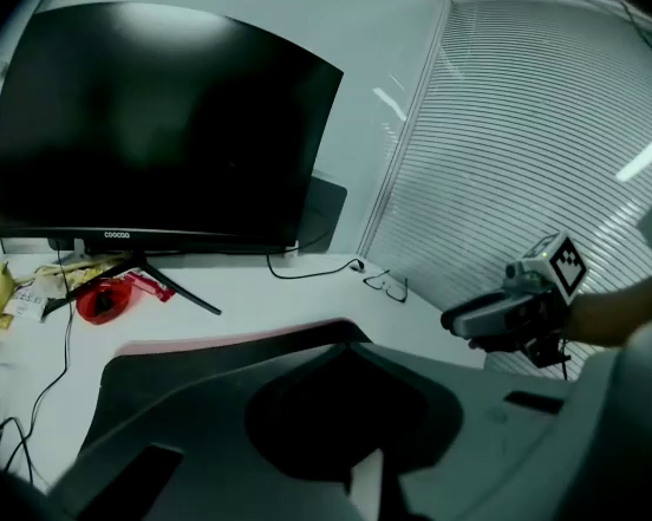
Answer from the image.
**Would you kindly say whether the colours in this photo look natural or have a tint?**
The photo has a cool, greenish tint.

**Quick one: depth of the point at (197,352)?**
19.8 centimeters

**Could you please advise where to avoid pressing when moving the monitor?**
On the screen surface

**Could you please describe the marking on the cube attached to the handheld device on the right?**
It has a white, pixelated arrow-like symbol on a black square with a white border.

